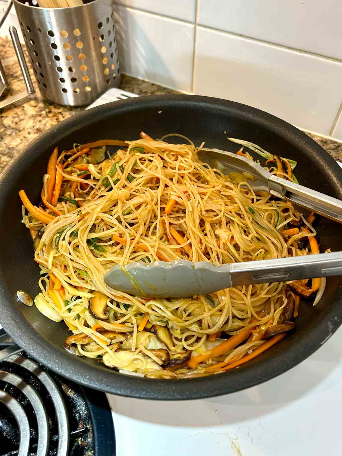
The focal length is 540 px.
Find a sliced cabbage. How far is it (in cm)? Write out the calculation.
Position in the image: (46, 308)
Opposite edges: (35, 296), (59, 321)
Apparent span = √((59 − 35)² + (321 − 296)²) = 35 px
Physical span ≈ 2.8 cm
Depth = focal length × physical span / apparent span = 540 × 2.8 / 35 = 43.2 cm
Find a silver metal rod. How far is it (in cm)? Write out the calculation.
Position in the image: (21, 59)
Opposite edges: (11, 25), (32, 93)
Apparent span = √((32 − 11)² + (93 − 25)²) = 71 px
Physical span ≈ 8.0 cm
Depth = focal length × physical span / apparent span = 540 × 8.0 / 71 = 60.8 cm
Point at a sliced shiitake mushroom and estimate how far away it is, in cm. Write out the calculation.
Position in the image: (129, 362)
Opposite edges: (102, 357), (162, 368)
Apparent span = √((162 − 102)² + (368 − 357)²) = 61 px
Physical span ≈ 4.9 cm
Depth = focal length × physical span / apparent span = 540 × 4.9 / 61 = 43.4 cm
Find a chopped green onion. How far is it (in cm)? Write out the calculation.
Position in the image: (261, 150)
Opposite edges: (228, 138), (295, 165)
Apparent span = √((295 − 228)² + (165 − 138)²) = 72 px
Physical span ≈ 7.1 cm
Depth = focal length × physical span / apparent span = 540 × 7.1 / 72 = 53.2 cm
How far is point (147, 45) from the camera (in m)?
0.629
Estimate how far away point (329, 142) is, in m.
0.586
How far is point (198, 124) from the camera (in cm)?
54.1
